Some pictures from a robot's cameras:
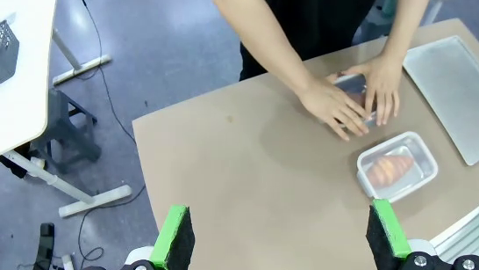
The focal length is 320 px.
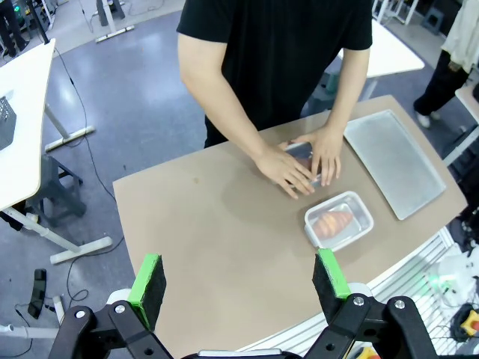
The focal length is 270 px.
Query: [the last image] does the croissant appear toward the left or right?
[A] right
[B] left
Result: A
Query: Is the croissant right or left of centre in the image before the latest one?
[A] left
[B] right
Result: B
